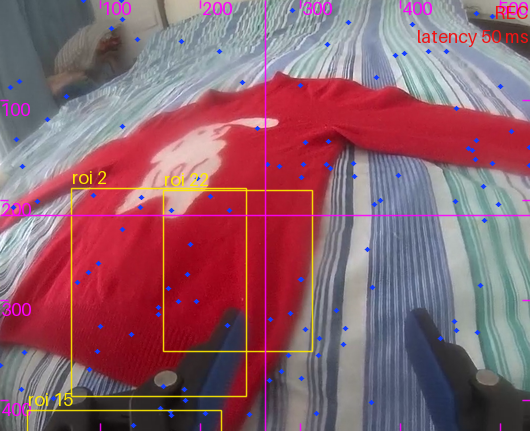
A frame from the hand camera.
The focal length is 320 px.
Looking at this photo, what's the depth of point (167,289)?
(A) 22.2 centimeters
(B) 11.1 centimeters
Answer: A
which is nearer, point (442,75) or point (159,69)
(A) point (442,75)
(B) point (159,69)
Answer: A
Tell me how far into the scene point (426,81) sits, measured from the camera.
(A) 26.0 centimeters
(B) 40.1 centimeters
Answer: B
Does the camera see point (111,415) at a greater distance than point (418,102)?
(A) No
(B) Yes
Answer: A
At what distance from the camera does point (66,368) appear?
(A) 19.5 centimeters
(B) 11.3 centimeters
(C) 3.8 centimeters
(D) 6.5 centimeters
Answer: A
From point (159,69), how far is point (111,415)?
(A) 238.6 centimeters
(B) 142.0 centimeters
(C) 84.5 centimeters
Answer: B
